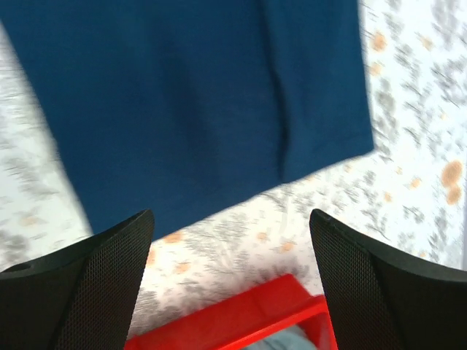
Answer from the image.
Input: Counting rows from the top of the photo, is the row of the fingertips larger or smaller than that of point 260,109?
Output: larger
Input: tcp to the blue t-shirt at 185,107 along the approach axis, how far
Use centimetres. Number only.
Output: 14.2
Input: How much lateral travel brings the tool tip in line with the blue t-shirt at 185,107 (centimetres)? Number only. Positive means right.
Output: -4.4
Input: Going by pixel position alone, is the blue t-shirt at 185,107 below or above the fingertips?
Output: above
